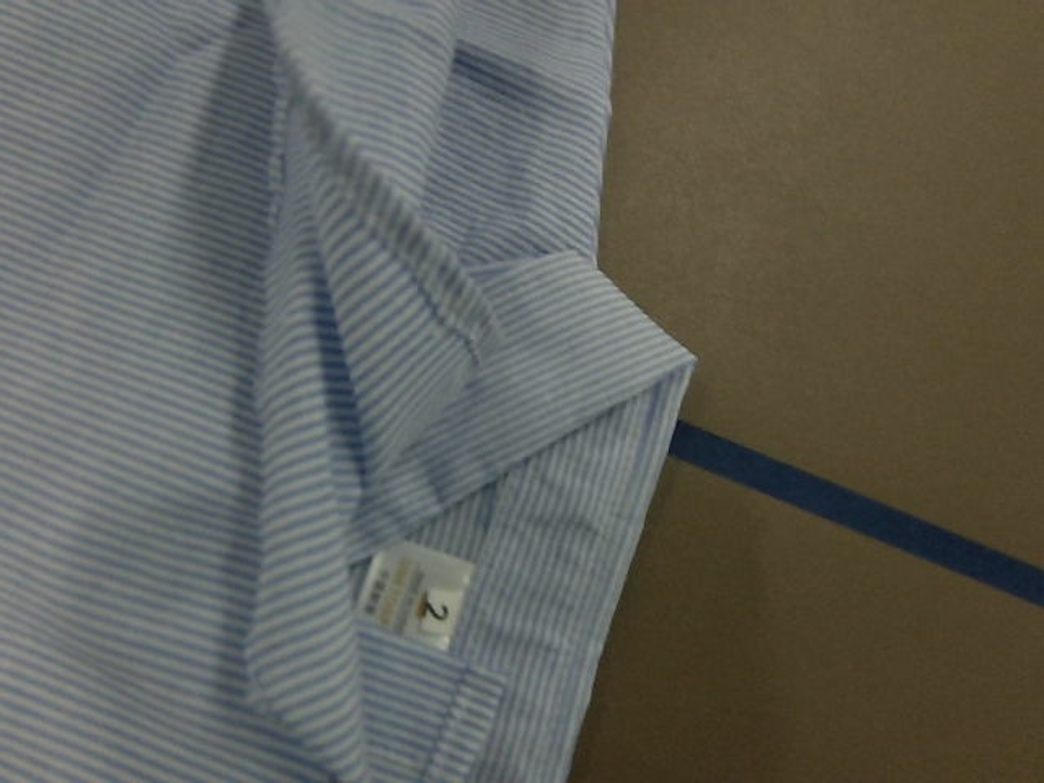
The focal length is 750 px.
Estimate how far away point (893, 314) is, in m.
0.21
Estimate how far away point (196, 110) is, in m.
0.18
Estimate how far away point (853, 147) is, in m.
0.22
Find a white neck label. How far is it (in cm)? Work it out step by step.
Position in the image: (418, 599)
Opposite edges: (366, 574), (462, 609)
Apparent size = √((462 - 366)² + (609 - 574)²) = 102 px
True size ≈ 2.4 cm
Distance from the camera = focal length × true size / apparent size = 750 × 2.4 / 102 = 17.6 cm
